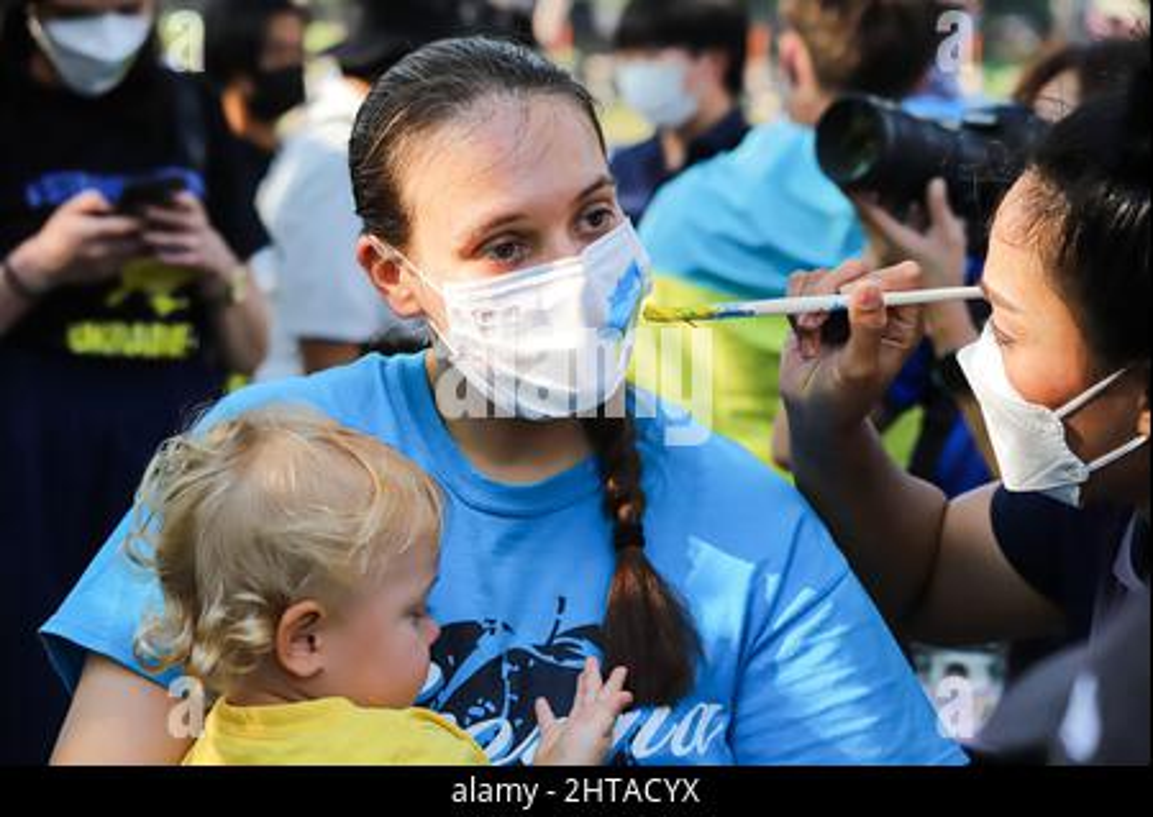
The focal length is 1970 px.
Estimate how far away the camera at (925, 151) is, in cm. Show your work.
Opposite edges: (830, 105), (1007, 190)
Real span ≈ 29.7 cm
Span in pixels = √((1007 − 830)² + (190 − 105)²) = 196 px
Depth = focal length × real span / span in pixels = 1970 × 29.7 / 196 = 298.5 cm
